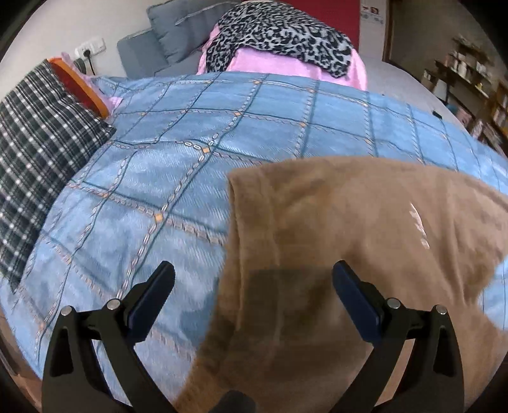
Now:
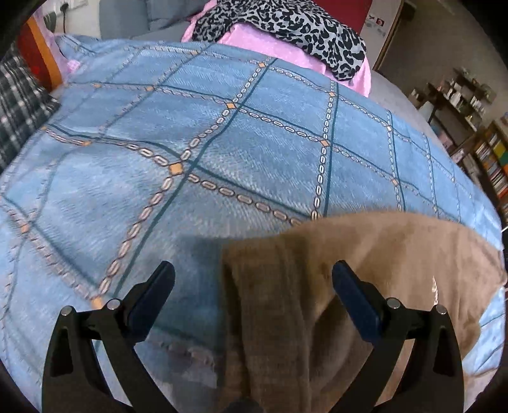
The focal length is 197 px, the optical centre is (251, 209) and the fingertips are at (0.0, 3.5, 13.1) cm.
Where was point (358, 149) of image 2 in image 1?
[333, 124]
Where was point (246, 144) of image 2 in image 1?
[247, 133]
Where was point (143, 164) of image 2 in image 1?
[187, 149]
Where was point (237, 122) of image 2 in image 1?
[242, 122]
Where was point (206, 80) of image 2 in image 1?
[220, 100]
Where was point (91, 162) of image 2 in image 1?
[154, 153]
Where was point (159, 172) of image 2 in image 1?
[196, 153]
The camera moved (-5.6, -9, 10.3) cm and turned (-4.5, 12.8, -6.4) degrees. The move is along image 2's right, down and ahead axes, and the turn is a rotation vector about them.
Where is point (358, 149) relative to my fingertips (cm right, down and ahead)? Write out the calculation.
In image 1: (333, 124)
Lens distortion: significant, but it mostly cancels in the depth
Without the rotation = (333, 124) rotated by (4.5, -12.8, 6.4) degrees = (296, 119)
Parallax in x = 296 - 358 = -62 px
Pixels from centre = 296 - 251 = 45 px
Depth = (focal length * move right - pixels from centre * move ahead) / parallax = (197 * (-5.6) - 45 * 10.3) / (-62) = (-1103.2 - 463.5) / (-62) = -1566.7 / (-62) = 25.3 cm
Right of the camera: about 16.1 cm
Down from the camera: about -8.9 cm
From the fingertips = (right, down, depth) - fingertips = (16.1, -8.9, 25.3) - (0.0, 3.5, 13.1) = (16.1, -12.4, 12.2) cm
Is that point where the fingertips would close? no
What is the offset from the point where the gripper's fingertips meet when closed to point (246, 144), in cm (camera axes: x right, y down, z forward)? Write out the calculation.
In image 1: (247, 133)
Lens distortion: small
Without the rotation = (247, 133) rotated by (4.5, -12.8, 6.4) degrees = (211, 110)
Parallax in x = 211 - 246 = -35 px
Pixels from centre = 211 - 251 = -40 px
Depth = (focal length * move right - pixels from centre * move ahead) / parallax = (197 * (-5.6) - (-40) * 10.3) / (-35) = (-1103.2 - (-412)) / (-35) = -691.2 / (-35) = 19.7 cm
Right of the camera: about -0.6 cm
Down from the camera: about -6.8 cm
From the fingertips = (right, down, depth) - fingertips = (-0.6, -6.8, 19.7) - (0.0, 3.5, 13.1) = (-0.6, -10.3, 6.6) cm
Is that point where the fingertips would close? no
